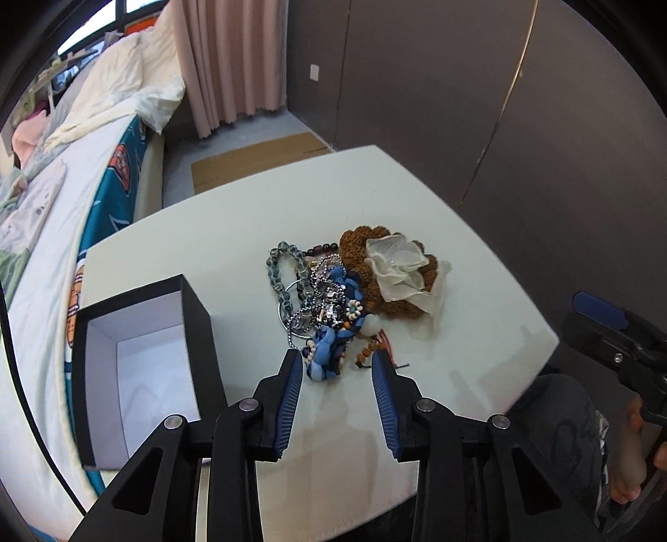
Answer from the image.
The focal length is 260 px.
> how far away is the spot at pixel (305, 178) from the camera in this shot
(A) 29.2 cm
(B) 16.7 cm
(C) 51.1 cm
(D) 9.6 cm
A
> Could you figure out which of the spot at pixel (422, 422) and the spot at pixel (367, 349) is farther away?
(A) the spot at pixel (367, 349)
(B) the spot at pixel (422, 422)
A
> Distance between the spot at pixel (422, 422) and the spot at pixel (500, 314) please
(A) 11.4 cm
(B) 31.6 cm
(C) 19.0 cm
C
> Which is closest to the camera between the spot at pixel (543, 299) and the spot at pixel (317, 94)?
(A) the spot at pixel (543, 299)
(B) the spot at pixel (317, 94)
A
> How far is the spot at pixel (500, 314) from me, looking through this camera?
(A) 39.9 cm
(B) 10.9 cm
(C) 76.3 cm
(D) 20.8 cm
D
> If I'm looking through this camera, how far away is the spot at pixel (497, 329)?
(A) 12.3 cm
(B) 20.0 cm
B
